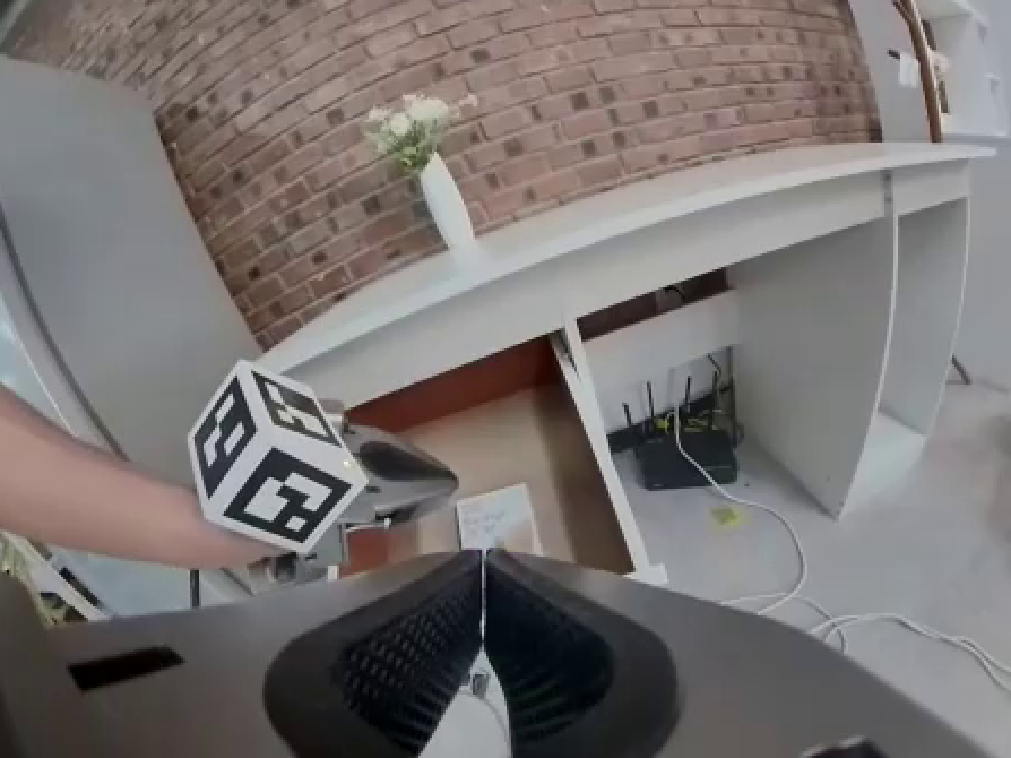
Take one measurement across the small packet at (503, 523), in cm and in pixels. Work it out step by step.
Actual size ≈ 9.1 cm
Edge pixels: (457, 534), (535, 517)
Size in pixels = √((535 − 457)² + (534 − 517)²) = 80 px
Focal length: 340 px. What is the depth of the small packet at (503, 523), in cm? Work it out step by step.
Depth = focal length × actual size ÷ size in pixels = 340 × 9.1 ÷ 80 = 38.7 cm
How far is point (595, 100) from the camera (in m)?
0.646
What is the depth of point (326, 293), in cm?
81.3
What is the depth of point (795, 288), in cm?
53.7
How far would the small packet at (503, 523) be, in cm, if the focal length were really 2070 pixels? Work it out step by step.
Depth = focal length × actual size ÷ size in pixels = 2070 × 9.1 ÷ 80 = 235.5 cm
